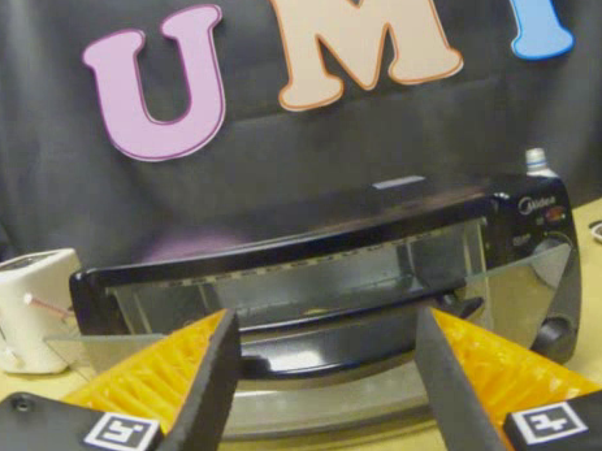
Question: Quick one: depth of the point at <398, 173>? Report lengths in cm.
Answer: That's 76.7 centimeters.

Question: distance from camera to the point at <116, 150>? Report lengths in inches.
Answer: Approximately 30.5 inches.

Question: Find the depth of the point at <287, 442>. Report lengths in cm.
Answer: About 29.4 centimeters.

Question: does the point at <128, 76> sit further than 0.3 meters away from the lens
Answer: Yes.

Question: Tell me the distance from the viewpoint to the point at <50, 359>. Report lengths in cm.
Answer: I'd estimate 45.3 centimeters.

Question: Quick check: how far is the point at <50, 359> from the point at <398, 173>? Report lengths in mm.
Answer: 670 millimeters

